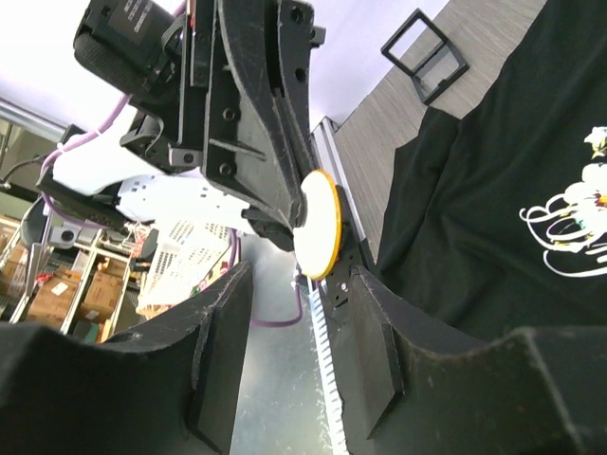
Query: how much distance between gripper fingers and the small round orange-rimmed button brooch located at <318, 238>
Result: 18 millimeters
